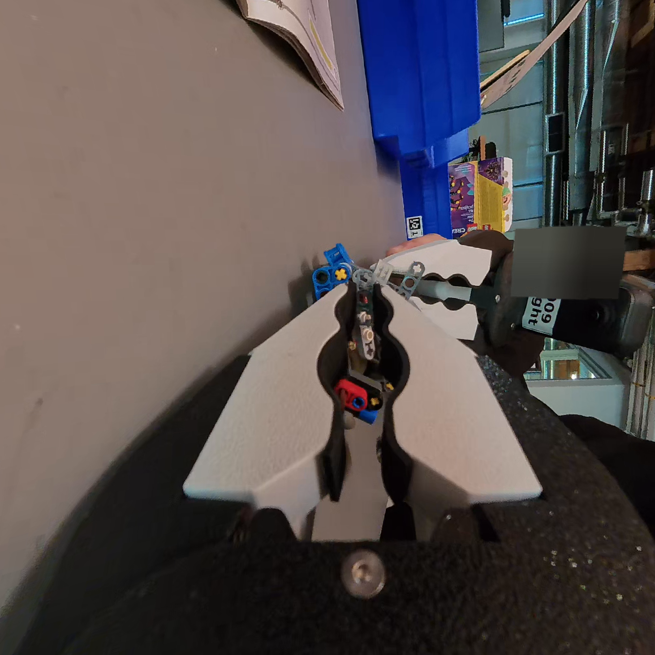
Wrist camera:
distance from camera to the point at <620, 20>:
390.9 centimeters.
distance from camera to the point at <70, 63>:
7.5 centimeters.
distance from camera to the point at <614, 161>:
438.8 centimeters.
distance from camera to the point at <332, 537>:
18.5 centimeters.
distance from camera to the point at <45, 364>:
6.8 centimeters.
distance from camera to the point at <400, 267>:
19.2 centimeters.
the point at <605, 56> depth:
413.2 centimeters.
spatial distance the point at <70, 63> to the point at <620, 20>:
635.3 centimeters.
